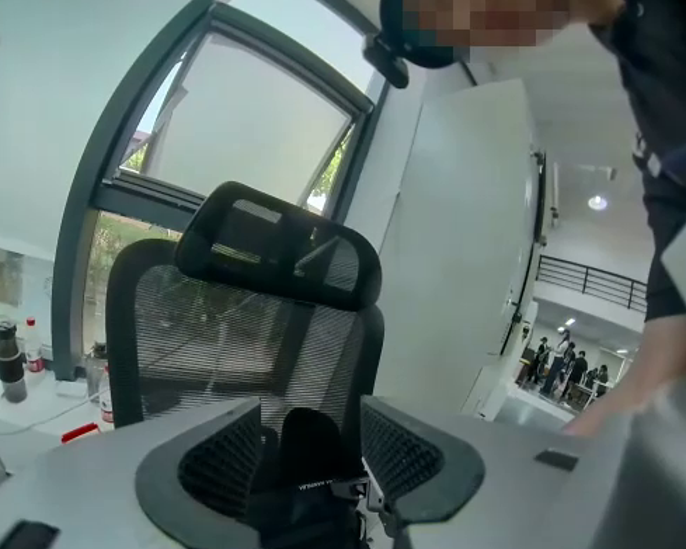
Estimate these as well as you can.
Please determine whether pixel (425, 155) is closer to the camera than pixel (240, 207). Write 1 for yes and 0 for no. 0
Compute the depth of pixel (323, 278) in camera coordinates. Approx. 39 cm
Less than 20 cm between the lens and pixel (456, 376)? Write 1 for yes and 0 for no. 0
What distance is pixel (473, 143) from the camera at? Approx. 57 cm
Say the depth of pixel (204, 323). Approx. 26 cm
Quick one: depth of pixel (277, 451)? Approx. 26 cm
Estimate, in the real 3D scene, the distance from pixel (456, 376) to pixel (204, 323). Approx. 54 cm
